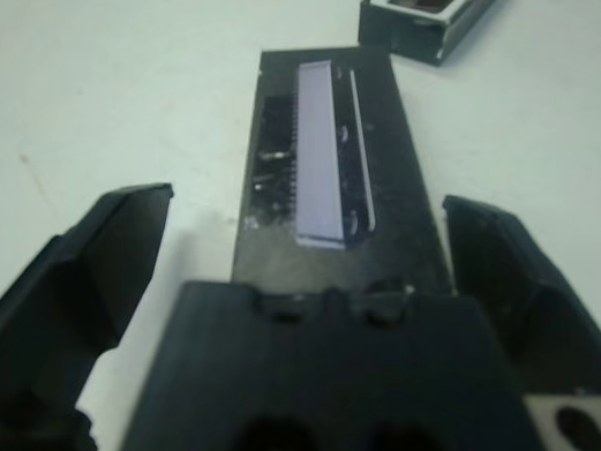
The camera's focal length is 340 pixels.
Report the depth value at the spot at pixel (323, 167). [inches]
4.2 inches
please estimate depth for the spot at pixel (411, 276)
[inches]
3.2 inches
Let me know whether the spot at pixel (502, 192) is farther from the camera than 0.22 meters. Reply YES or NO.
NO
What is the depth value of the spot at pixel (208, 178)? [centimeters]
14.0 centimeters
